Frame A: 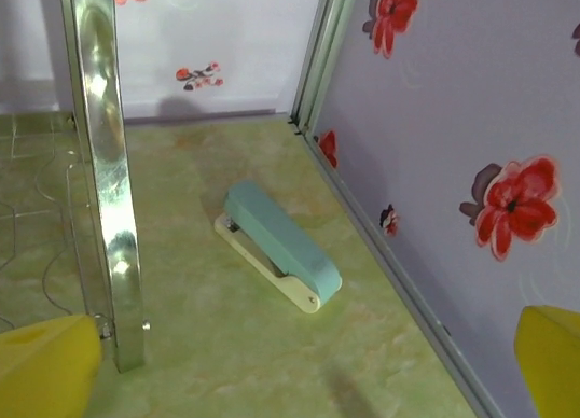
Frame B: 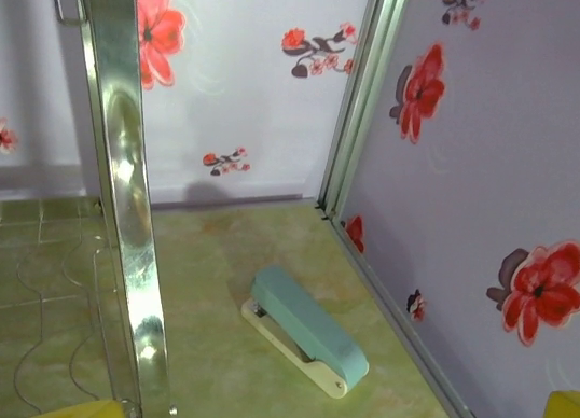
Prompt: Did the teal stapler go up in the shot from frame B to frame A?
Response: Yes

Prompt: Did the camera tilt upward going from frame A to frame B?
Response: Yes

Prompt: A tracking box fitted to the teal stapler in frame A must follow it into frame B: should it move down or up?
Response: Down

